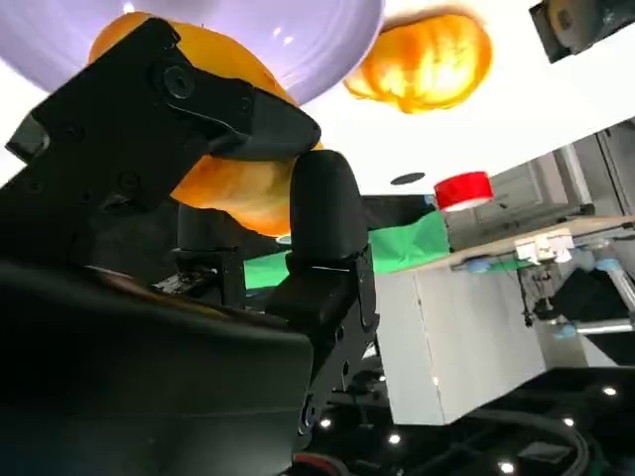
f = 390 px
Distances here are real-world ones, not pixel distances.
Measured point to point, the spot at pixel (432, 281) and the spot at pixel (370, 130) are 2.24 m apart.
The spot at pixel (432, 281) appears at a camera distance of 2.51 m.
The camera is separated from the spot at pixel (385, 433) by 4.57 m.
